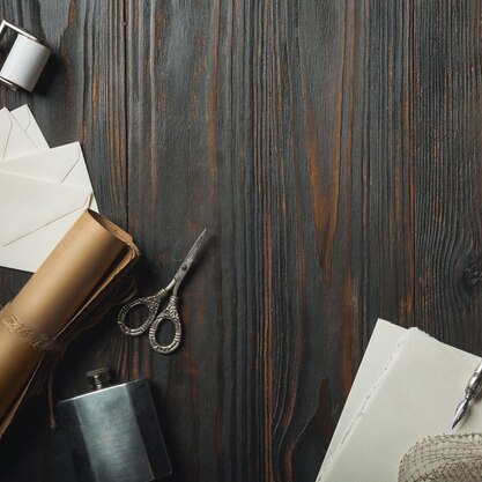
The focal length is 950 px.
Say how far the vintage scissors at pixel (157, 303) is from pixel (73, 91).
Answer: approx. 0.190 meters
Checking: how far is the vintage scissors at pixel (157, 303) from my camera right now?
Answer: approx. 0.786 meters
Can you tell how far pixel (124, 84) is from the camera?
Answer: approx. 0.797 meters
What's the depth of pixel (73, 91) in this frame?
Answer: approx. 0.796 meters
how far between pixel (124, 84) and pixel (215, 28)
Answer: approx. 0.090 meters
I need to know if pixel (215, 28) is closer than 1.5 meters to the camera. Reply YES or NO.
Answer: YES
Is pixel (442, 96) less than 0.5 meters from the camera? Reply YES or NO.
Answer: NO
